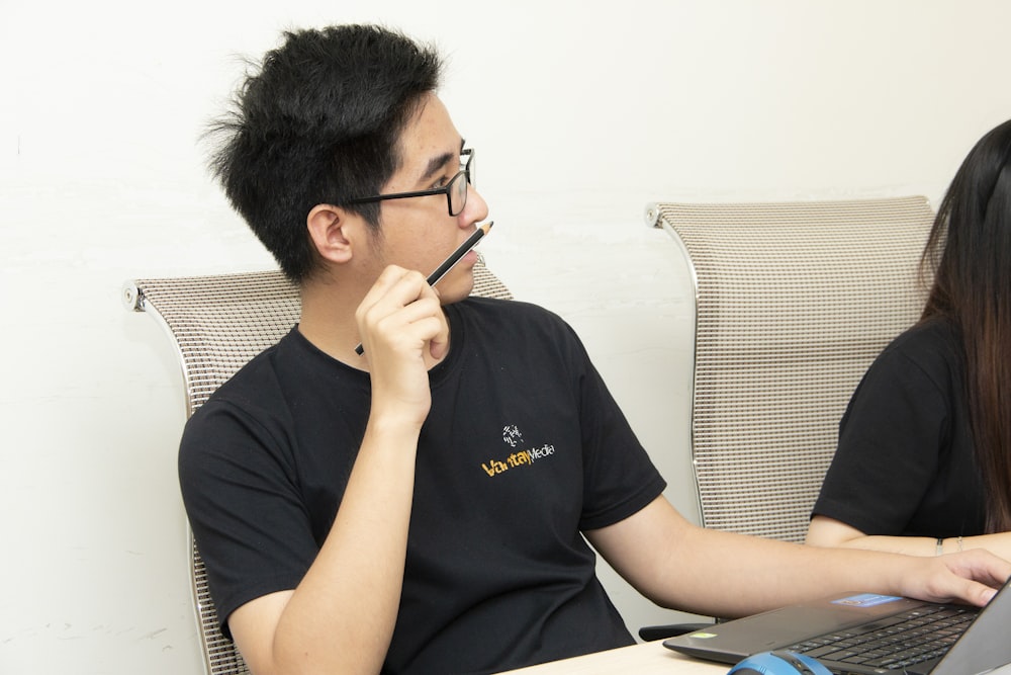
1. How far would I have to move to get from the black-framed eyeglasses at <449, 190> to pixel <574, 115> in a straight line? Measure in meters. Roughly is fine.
0.61 m
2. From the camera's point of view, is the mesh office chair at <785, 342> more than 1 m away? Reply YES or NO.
YES
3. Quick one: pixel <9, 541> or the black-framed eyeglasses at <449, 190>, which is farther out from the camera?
Pixel <9, 541>
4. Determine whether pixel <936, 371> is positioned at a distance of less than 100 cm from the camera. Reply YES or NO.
NO
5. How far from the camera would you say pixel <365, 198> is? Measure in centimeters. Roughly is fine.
148 cm
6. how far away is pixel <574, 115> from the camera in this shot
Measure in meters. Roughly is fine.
2.07 m
